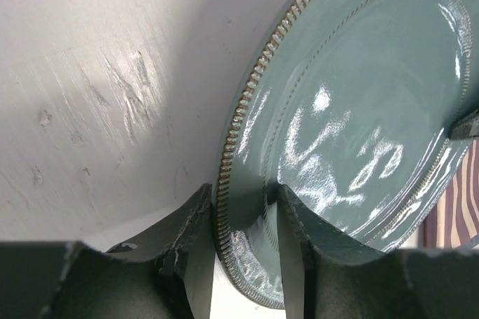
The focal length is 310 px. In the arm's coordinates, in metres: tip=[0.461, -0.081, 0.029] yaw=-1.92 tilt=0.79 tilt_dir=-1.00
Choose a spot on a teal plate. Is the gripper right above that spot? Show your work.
Teal plate: at (377, 62)
Going straight down, the gripper lands at: (249, 199)
Error right in the picture ≈ 0.079 m
Error up in the picture ≈ 0.066 m
Picture right, in the arm's axes = (cos(yaw), sin(yaw)) = (cos(-1.92), sin(-1.92)) = (-0.342, -0.940)
Picture up, in the arm's axes = (-sin(yaw), cos(yaw)) = (0.940, -0.342)
Move = error right · picture right + error up · picture up = 0.079 · (-0.342, -0.940) + 0.066 · (0.940, -0.342) = (0.035, -0.097) m
Goal = tip + move = (0.461, -0.081) + (0.035, -0.097) = (0.496, -0.178) m
Length of the move = √(0.035² + (-0.097)²) = 0.103 m
Lined up (within 0.02 m)? 0.103 ≥ 0.02, so no
